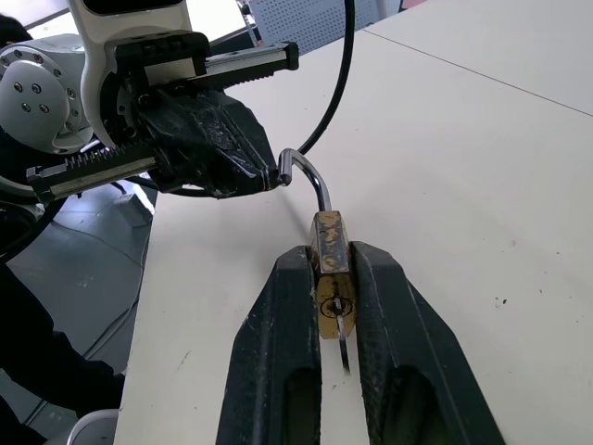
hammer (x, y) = not found
brass padlock position in the image = column 331, row 251
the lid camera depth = no lid in this image
the key camera depth = 9.4 cm
closer one (the surface at column 567, row 334, the surface at column 303, row 261) = the surface at column 303, row 261
